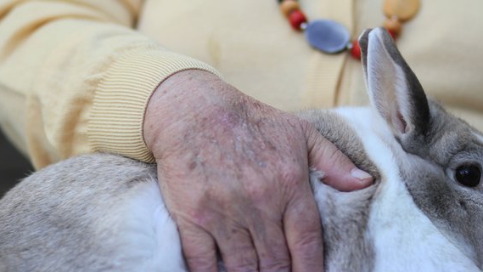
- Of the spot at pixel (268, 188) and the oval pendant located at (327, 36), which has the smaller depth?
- the spot at pixel (268, 188)
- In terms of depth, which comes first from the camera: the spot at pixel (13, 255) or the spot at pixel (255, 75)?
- the spot at pixel (13, 255)
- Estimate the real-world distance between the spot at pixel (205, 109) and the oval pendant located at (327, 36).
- approximately 15.8 centimetres
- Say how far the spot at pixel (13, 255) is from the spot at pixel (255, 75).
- approximately 24.5 centimetres
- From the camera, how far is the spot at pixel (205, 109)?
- approximately 63.7 centimetres
